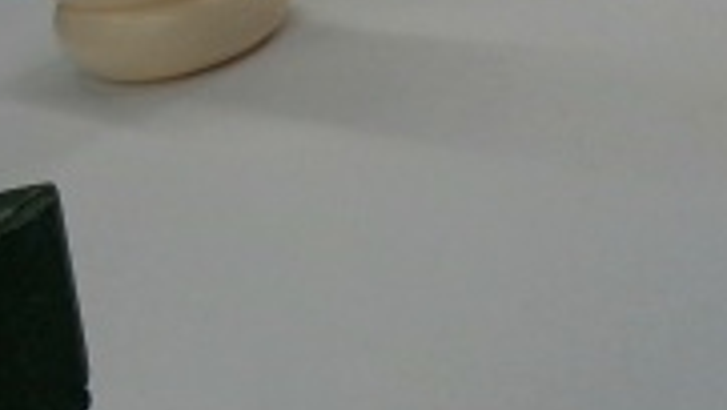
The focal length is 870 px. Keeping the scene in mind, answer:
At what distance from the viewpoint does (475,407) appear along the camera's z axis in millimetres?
184

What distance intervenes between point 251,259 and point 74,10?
173mm

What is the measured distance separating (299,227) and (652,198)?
0.102 m

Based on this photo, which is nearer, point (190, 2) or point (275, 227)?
point (275, 227)

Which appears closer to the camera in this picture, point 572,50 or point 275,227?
point 275,227

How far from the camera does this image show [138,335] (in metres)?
0.234

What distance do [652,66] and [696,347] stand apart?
0.467 ft

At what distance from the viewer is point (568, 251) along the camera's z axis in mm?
222

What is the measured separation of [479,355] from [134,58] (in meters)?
0.227

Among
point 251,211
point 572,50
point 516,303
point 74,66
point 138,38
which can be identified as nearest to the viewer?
point 516,303

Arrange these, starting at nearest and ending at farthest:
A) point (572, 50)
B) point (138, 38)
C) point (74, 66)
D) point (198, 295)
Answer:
point (198, 295) < point (572, 50) < point (138, 38) < point (74, 66)

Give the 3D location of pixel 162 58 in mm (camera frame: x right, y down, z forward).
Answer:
(-80, -59, 365)

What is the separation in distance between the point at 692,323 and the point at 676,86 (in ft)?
0.388

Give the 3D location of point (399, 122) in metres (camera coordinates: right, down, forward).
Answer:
(0.013, -0.028, 0.303)

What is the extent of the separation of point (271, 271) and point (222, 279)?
1.4cm

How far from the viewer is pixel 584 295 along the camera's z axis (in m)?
0.206

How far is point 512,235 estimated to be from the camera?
0.233m

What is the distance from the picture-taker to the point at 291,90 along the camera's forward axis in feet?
1.133

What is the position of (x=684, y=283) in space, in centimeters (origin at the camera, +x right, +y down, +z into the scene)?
(7.7, 1.9, 20.1)

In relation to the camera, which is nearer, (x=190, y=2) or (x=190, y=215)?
(x=190, y=215)

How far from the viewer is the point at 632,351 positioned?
0.186m

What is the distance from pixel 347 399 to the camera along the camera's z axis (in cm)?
19.6

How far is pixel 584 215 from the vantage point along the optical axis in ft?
0.767
